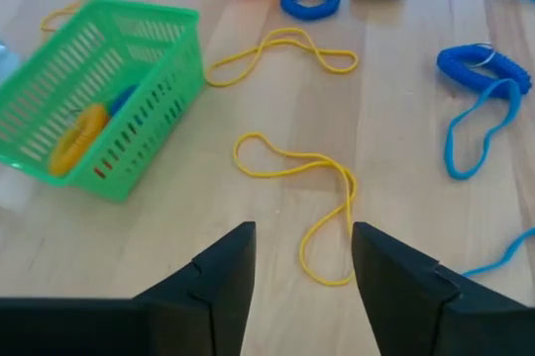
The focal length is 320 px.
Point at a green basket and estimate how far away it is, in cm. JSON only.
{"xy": [124, 45], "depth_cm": 28.6}
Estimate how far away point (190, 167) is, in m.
0.23
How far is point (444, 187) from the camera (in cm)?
19.5
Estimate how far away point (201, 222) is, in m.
0.21
